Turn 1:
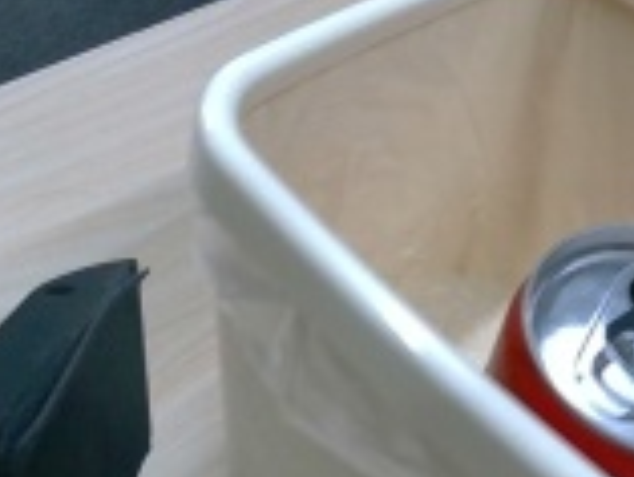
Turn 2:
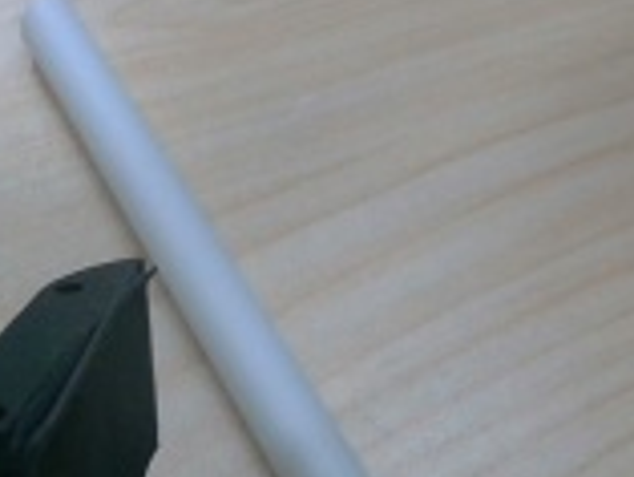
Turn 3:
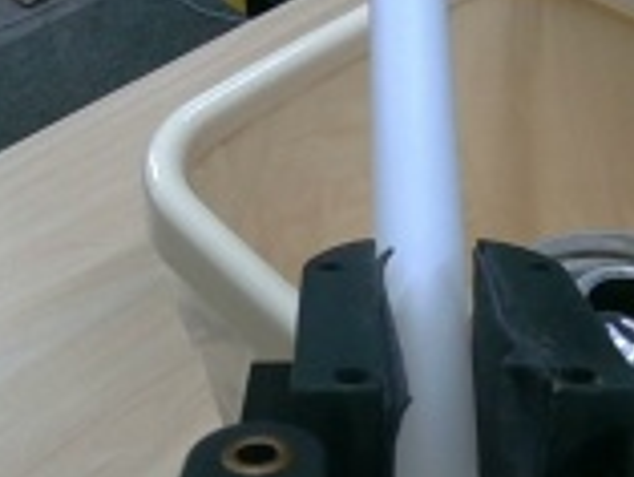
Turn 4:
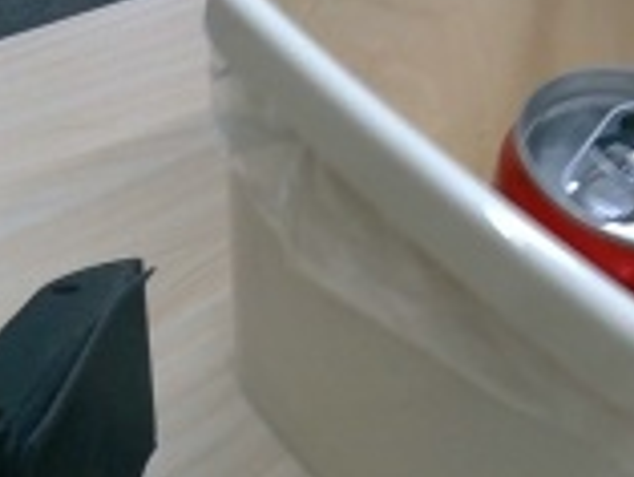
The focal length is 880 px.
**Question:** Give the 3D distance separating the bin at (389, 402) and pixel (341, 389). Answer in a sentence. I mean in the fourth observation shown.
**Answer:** I get 22 mm.

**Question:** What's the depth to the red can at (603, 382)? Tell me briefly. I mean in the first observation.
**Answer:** Estimated at 153 mm.

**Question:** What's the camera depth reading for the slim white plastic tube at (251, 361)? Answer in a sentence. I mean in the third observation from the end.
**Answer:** The depth is 146 mm.

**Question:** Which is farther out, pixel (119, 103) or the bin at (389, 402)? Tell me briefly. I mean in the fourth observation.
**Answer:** pixel (119, 103)

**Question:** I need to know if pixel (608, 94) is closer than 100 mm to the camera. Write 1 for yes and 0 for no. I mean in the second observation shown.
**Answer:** 0

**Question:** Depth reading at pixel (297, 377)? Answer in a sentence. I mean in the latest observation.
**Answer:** Its depth is about 257 mm.

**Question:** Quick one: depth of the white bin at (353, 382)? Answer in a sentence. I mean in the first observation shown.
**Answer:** Its depth is about 176 mm.

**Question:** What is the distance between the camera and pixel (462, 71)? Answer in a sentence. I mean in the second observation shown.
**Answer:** I'd estimate 199 mm.

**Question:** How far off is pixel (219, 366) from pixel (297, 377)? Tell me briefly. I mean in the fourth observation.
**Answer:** approx 59 mm

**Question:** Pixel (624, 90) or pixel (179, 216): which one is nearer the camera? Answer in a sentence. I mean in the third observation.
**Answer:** Pixel (179, 216) is closest.

